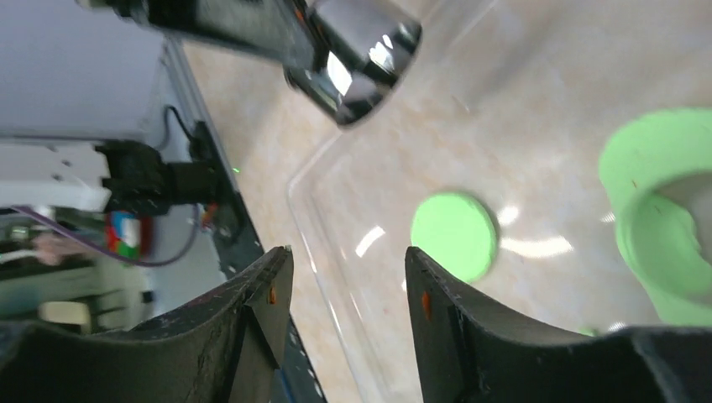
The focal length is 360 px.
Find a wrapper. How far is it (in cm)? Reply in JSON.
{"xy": [454, 236], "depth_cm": 24.8}
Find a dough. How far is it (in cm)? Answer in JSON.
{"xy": [663, 211], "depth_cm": 16.8}
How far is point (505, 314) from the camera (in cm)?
8.1
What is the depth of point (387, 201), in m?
0.30
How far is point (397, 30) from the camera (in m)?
0.16
